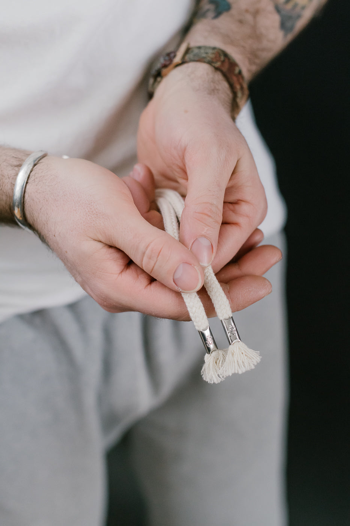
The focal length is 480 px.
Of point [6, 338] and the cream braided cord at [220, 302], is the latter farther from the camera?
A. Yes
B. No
B
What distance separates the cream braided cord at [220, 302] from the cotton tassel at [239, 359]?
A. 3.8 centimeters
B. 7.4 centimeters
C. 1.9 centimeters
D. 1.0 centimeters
A
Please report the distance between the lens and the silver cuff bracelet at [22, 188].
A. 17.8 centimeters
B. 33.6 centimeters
B
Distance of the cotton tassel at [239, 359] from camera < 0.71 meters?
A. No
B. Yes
B
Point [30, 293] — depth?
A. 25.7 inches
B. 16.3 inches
B
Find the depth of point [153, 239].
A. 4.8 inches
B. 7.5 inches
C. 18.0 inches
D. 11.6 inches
D
